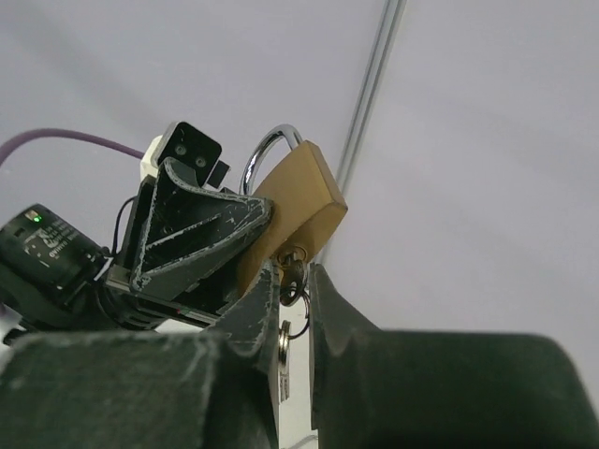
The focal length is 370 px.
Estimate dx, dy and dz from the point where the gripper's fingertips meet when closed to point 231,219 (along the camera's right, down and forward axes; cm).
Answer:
(-3.0, -2.1, 1.8)

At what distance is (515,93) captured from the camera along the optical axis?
0.537 meters

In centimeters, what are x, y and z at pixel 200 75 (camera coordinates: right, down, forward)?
(-17.6, -26.6, 63.6)

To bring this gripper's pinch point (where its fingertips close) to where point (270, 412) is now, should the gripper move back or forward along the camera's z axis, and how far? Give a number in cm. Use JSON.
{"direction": "back", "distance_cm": 8.5}

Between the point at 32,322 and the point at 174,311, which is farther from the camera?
the point at 32,322

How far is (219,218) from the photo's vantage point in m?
0.175

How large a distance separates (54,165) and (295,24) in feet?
1.598

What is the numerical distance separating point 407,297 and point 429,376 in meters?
0.768

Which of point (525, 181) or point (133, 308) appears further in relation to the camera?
point (525, 181)

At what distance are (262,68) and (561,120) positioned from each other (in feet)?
1.597

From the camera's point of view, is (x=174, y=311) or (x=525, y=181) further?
(x=525, y=181)

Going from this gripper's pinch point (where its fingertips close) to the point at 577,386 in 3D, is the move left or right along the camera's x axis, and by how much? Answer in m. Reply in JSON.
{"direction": "right", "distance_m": 0.026}

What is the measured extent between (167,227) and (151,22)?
503 millimetres

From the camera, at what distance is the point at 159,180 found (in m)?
0.221

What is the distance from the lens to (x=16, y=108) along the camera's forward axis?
1.803ft

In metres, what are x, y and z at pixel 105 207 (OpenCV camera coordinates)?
(-0.374, -0.038, 0.693)

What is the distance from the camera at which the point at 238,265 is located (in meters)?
0.176

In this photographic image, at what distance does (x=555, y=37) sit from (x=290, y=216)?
0.548 meters

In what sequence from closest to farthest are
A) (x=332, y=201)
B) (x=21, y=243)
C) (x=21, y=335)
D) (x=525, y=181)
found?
(x=332, y=201)
(x=21, y=243)
(x=21, y=335)
(x=525, y=181)

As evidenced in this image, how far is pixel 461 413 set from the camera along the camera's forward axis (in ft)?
0.099

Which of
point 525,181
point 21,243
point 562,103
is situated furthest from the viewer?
point 525,181

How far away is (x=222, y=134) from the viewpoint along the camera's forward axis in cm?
71.3

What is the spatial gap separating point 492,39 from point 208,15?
453 mm

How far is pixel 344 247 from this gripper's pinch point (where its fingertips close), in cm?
79.9

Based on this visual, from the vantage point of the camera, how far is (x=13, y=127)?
561mm

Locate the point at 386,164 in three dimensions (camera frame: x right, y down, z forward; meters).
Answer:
(0.183, -0.135, 0.784)

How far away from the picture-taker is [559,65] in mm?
486
